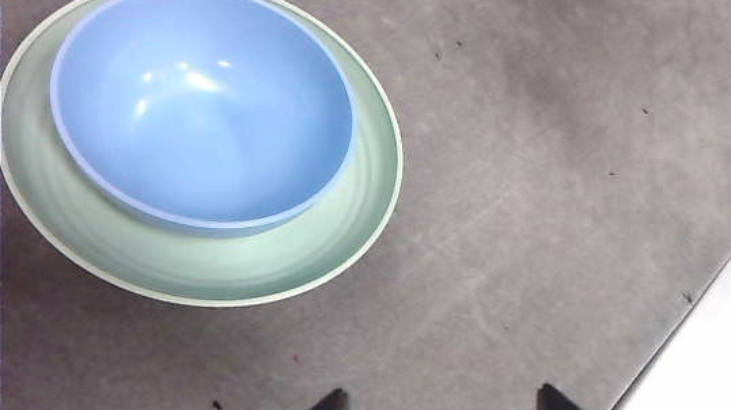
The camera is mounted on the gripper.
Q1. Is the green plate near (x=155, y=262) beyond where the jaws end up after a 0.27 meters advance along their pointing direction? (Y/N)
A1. N.

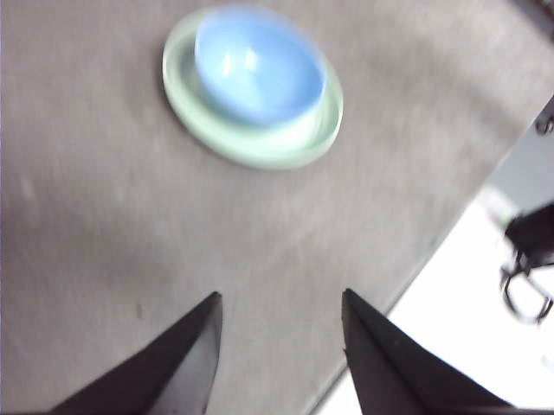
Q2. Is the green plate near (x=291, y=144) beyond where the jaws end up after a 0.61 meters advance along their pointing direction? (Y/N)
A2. N.

